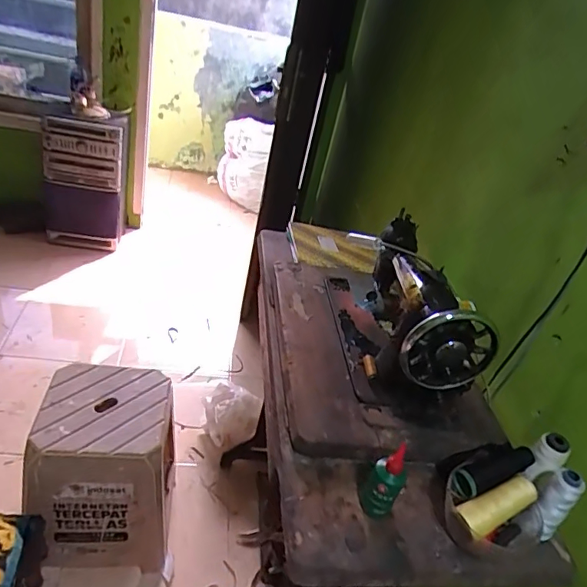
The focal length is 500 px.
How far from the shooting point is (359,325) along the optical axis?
3.300ft

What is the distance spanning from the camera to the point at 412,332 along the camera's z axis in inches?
27.57

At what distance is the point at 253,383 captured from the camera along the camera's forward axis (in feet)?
6.420

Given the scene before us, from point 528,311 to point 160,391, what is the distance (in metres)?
0.835

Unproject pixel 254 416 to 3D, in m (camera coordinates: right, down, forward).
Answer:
(-0.129, 0.407, 1.660)

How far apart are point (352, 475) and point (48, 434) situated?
69.3 cm

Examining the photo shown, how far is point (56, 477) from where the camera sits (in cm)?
104.8

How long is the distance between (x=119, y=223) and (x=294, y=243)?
1.562 m

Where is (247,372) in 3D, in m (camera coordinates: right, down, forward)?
(-0.180, 0.310, 1.970)

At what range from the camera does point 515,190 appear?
3.366 feet

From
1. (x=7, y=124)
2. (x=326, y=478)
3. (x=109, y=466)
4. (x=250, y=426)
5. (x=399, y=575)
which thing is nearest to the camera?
(x=399, y=575)

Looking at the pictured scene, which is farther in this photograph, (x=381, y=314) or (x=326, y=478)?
(x=381, y=314)

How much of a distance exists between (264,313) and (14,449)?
3.093 feet

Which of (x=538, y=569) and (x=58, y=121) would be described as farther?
(x=58, y=121)

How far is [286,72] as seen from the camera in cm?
177.1

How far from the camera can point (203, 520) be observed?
1419 mm

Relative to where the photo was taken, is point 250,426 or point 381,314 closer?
point 381,314

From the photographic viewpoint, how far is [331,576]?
1.971 ft

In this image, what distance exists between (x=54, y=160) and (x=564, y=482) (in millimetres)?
2367

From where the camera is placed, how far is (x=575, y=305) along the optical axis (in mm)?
802

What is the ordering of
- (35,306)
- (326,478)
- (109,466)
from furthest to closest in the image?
(35,306)
(109,466)
(326,478)

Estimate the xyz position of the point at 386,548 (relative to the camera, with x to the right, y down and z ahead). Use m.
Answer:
(0.117, 0.319, 0.627)

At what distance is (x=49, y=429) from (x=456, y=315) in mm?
872
